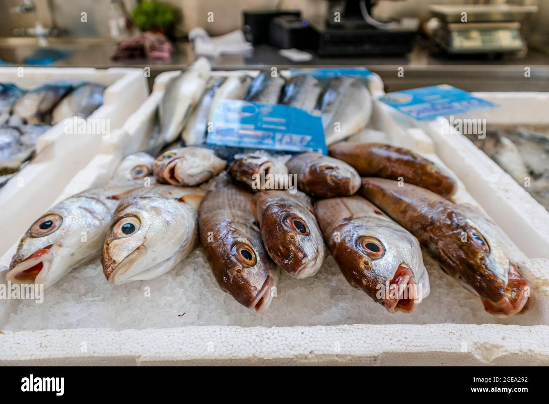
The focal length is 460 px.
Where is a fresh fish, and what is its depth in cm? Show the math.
Position in the image: (455, 242)
Edge pixels: (363, 178), (526, 301)
Span in pixels = sqrt((526 - 363)^2 + (301 - 178)^2) = 204 px
True span: about 14.4 cm
Distance = focal length * true span / span in pixels = 460 * 14.4 / 204 = 32.5 cm
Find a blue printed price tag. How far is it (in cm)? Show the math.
Position in the image: (434, 102)
Edge pixels: (379, 99), (498, 106)
Span in pixels = sqrt((498 - 379)^2 + (106 - 99)^2) = 119 px
True span: about 14.4 cm
Distance = focal length * true span / span in pixels = 460 * 14.4 / 119 = 55.7 cm
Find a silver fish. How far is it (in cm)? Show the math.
Position in the image: (65, 237)
Edge pixels: (12, 282), (134, 185)
Span in pixels = sqrt((134 - 12)^2 + (282 - 185)^2) = 156 px
True span: about 11.1 cm
Distance = focal length * true span / span in pixels = 460 * 11.1 / 156 = 32.7 cm
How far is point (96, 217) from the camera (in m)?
0.346
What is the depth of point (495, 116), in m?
0.595
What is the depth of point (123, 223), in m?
0.315
